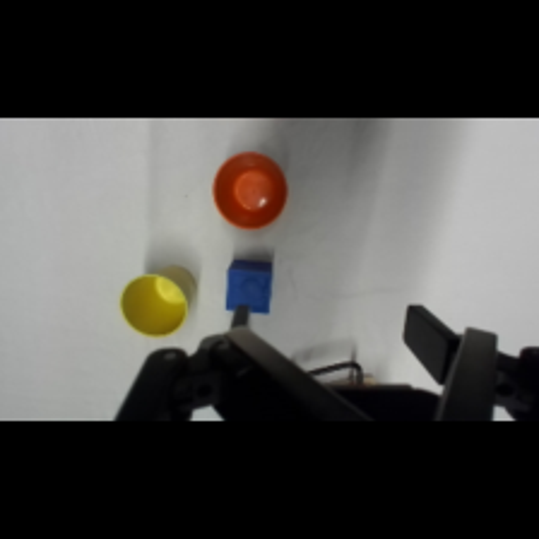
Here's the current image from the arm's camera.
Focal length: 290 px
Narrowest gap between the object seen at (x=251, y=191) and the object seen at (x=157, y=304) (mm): 94
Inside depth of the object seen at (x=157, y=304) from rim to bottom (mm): 76
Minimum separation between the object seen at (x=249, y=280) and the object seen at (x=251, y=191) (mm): 51
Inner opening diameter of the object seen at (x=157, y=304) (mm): 74
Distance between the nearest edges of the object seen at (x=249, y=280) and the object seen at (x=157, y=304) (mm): 41
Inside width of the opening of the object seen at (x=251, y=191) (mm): 77
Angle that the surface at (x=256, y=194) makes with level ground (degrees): 1
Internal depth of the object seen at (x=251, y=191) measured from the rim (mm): 65
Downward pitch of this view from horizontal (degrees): 76
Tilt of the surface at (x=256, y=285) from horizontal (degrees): 5
